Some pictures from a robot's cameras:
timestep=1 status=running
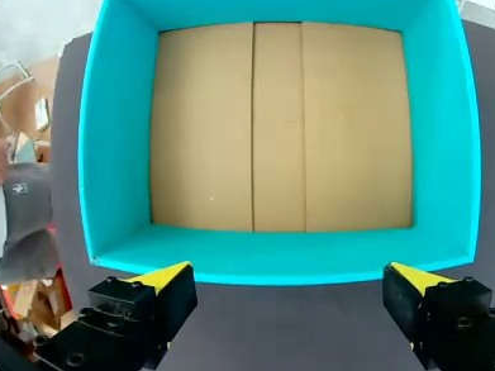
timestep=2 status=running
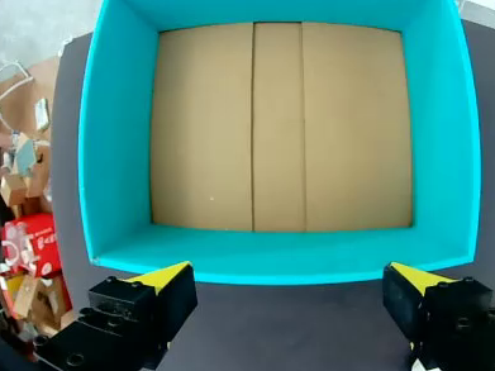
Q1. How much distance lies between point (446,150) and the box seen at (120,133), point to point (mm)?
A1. 360 mm.

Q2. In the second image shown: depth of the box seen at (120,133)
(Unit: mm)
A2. 286 mm.

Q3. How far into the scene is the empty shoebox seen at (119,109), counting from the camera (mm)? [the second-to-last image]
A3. 279 mm.

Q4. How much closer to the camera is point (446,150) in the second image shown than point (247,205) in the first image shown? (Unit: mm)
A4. 119 mm.

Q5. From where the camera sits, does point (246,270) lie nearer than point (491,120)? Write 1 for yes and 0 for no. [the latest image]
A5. 1

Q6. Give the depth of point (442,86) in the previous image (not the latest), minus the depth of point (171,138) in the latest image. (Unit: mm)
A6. -138 mm.

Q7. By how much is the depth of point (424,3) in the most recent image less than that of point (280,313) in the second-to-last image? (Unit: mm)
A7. 148 mm.

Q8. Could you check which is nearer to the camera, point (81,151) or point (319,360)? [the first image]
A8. Point (81,151).

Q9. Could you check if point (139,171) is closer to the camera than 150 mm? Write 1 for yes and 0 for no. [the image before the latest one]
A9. 0

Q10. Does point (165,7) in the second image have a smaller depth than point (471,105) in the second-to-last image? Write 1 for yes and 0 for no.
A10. 0

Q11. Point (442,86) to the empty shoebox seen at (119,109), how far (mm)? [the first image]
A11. 359 mm.

